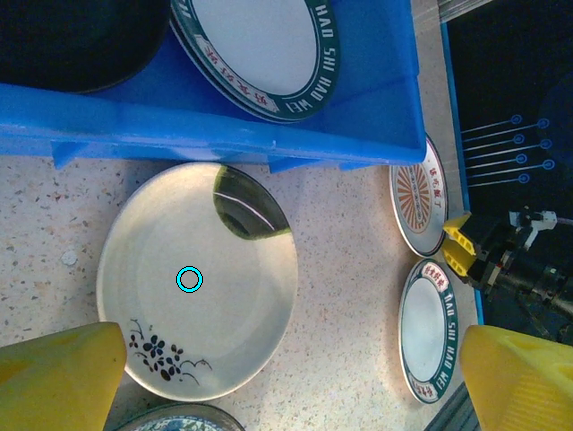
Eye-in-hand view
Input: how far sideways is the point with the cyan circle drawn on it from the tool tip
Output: Left 6.8 cm
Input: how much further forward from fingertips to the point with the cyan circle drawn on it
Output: About 11.9 cm
